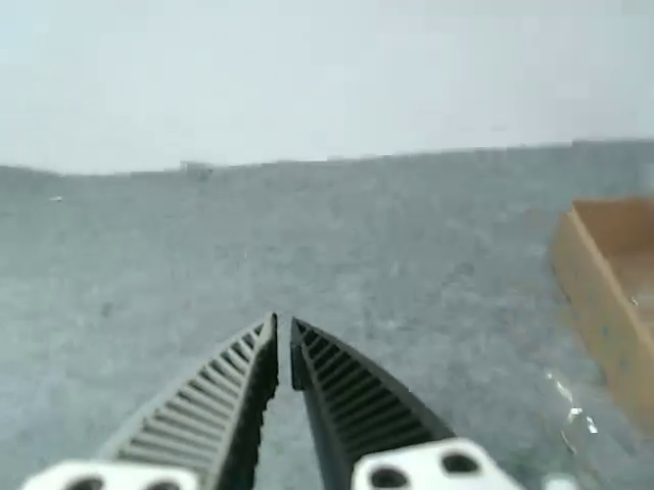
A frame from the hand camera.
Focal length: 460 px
Point [354, 301] lies at roughly 385 mm from the camera.
Point [153, 314] appears at a camera distance of 401 mm.
From the viewpoint of this photo, point [479, 396] is 309 mm away.
In the real scene, point [60, 330] and point [153, 314] are separated by 77 mm, point to point.
From point [112, 22] to point [334, 345] it is 546 mm.
Seen from the camera, point [60, 330] lies at a depth of 393 mm.
The depth of point [112, 22] exceeds that of point [334, 345] by 405 mm.
The actual distance between point [415, 455] and point [354, 301] is close to 311 mm.
